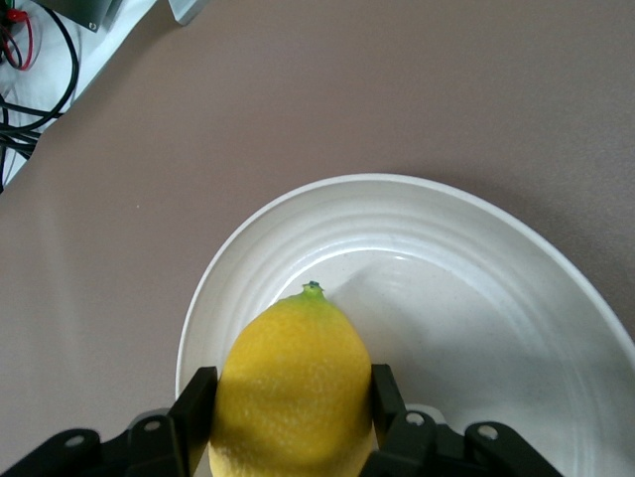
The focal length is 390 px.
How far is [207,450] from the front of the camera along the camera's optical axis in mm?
182

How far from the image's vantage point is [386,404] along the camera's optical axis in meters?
0.12

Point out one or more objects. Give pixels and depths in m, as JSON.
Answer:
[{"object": "lemon", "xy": [293, 382], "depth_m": 0.128}, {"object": "plate", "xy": [476, 299], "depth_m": 0.147}]

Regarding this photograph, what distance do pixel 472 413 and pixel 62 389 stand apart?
0.31m

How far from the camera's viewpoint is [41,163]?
0.34m

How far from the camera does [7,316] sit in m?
0.35

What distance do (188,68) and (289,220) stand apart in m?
0.15

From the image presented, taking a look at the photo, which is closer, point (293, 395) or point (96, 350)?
point (293, 395)

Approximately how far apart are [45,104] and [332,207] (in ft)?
1.19

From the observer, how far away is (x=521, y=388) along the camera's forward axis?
13.7 centimetres

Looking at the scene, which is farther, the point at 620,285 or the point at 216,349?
the point at 216,349

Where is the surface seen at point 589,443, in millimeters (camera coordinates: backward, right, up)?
(-122, 87, -65)

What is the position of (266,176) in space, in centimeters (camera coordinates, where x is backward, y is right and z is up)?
(-21.4, -3.0, 3.5)

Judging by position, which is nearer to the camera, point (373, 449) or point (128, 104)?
point (373, 449)

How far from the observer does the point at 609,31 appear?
0.14 metres

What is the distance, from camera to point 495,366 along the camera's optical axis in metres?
0.14

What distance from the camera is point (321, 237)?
0.584ft

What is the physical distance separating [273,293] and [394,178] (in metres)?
0.09
